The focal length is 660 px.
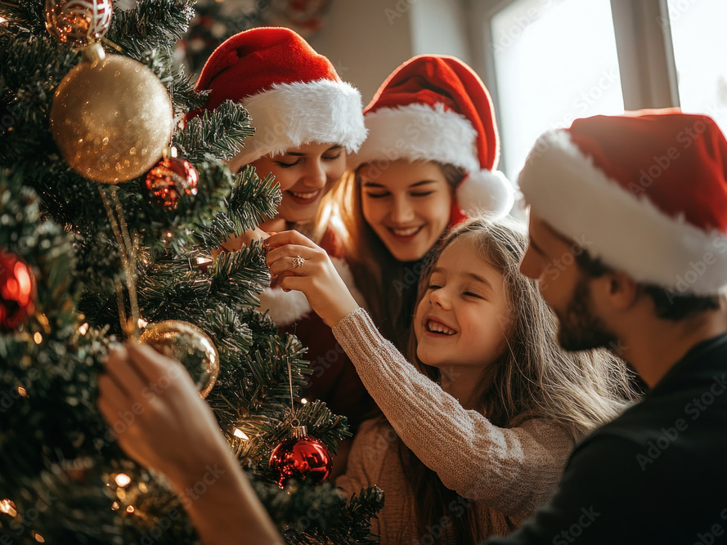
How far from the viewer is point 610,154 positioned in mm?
672

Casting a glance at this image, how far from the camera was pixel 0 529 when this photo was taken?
468 millimetres

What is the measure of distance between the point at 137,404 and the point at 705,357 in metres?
0.50

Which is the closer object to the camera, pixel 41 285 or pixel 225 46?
pixel 41 285

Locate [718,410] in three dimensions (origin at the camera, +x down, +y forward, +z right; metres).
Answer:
(0.12, 0.58, 0.31)

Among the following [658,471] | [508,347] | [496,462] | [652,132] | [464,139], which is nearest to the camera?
[658,471]

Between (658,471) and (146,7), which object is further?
(146,7)

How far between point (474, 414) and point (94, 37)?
68 cm

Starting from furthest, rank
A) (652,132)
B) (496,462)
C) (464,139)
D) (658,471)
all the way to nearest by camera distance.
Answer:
(464,139) → (496,462) → (652,132) → (658,471)

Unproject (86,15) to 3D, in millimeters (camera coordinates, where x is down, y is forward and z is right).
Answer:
(-239, 601, -257)

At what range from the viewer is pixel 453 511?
105 cm

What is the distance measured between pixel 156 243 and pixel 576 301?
1.41ft

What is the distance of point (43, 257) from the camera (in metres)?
0.46

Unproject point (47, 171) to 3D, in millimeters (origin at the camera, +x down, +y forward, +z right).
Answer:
(-96, 615, -300)

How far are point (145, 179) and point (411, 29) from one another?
1442 mm

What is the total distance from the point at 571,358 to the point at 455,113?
1.78 feet

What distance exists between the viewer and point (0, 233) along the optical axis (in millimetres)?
448

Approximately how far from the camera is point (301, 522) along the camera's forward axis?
0.60 meters

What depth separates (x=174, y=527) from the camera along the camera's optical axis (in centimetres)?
54

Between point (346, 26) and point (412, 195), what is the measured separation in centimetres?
107

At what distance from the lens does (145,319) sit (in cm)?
74

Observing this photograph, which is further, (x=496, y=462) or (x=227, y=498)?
(x=496, y=462)

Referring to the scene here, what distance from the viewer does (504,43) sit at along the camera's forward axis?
1.93 m
